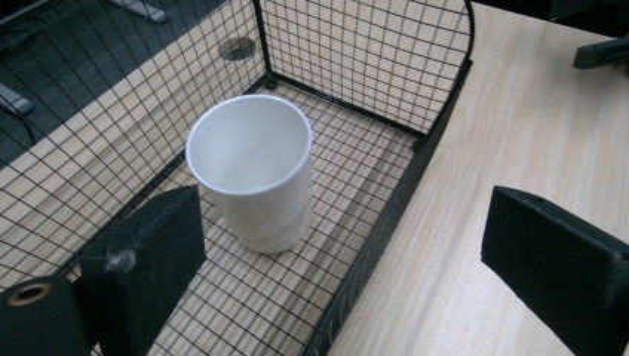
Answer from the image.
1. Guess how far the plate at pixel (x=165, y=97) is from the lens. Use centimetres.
Not in this picture.
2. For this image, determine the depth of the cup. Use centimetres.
25.8cm.
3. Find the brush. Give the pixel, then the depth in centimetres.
Not visible.
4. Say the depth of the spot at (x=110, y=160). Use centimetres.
31.6cm.
